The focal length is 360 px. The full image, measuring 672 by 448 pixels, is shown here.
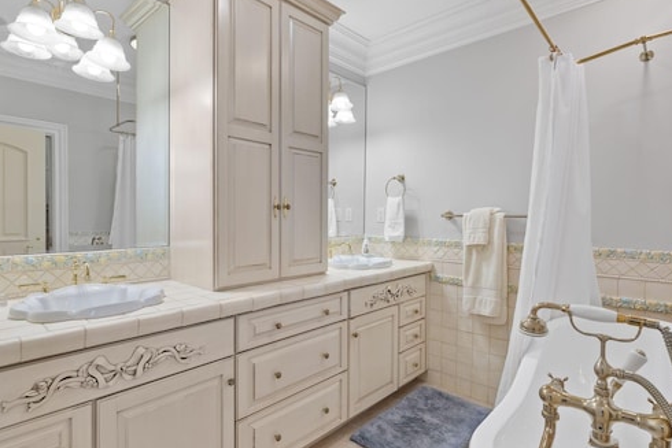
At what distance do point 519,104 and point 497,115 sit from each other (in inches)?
5.4

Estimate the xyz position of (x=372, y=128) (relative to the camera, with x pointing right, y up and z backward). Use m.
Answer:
(0.30, 0.81, -3.09)

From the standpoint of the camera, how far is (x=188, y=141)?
5.67 feet

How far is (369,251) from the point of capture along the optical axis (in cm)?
299

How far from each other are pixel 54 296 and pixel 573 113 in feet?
8.24

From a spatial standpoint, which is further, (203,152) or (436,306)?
(436,306)

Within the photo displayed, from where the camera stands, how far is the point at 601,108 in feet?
6.94

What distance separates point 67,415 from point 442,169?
246 cm

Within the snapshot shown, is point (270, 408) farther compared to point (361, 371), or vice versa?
point (361, 371)

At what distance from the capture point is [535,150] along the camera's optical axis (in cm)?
193

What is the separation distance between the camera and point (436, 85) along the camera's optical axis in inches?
107

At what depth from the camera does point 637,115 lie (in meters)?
2.02

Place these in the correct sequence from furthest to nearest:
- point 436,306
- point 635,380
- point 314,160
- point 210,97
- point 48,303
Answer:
point 436,306 → point 314,160 → point 210,97 → point 48,303 → point 635,380

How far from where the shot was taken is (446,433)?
6.93 ft

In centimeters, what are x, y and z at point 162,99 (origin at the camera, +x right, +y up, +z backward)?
(-91, 66, -186)

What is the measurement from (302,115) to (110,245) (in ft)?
3.87

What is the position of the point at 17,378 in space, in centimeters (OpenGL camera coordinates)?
(-88, -43, -97)

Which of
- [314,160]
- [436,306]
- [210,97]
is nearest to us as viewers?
[210,97]

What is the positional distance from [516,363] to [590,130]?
54.2 inches

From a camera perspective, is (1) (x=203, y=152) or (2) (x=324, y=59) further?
(2) (x=324, y=59)

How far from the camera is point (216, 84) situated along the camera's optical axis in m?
1.60

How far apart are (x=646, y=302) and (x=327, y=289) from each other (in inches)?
66.0

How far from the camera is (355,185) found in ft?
10.1
